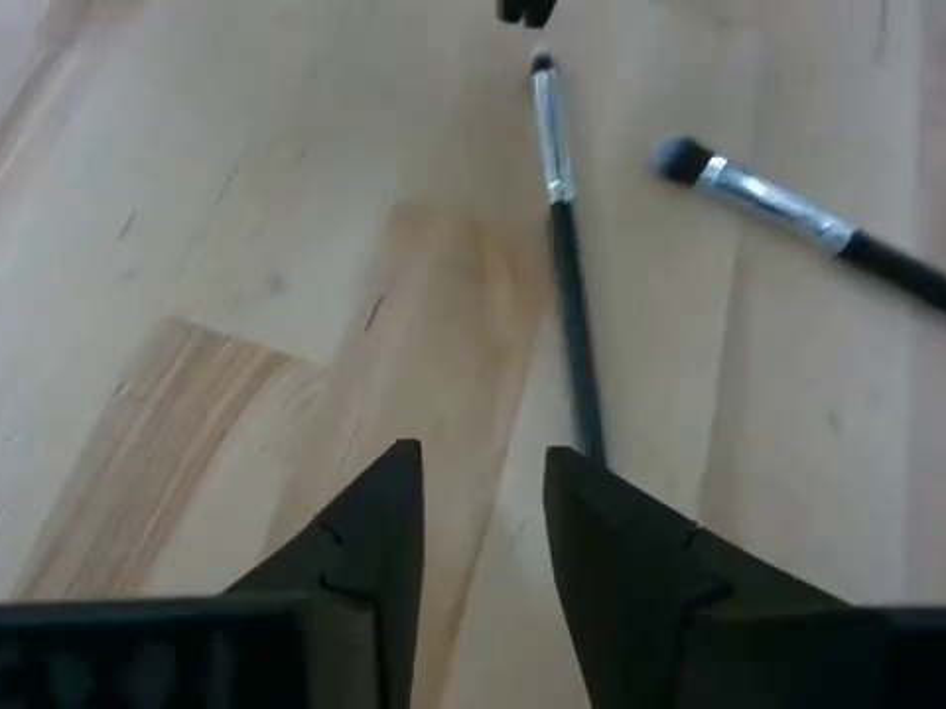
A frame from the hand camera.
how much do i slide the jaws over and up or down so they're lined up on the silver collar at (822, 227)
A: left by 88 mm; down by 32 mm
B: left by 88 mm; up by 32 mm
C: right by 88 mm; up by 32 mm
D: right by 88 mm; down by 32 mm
C
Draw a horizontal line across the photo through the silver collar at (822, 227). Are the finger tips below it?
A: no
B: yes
B
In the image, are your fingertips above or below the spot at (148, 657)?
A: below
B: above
B
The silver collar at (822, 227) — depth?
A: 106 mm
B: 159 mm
B
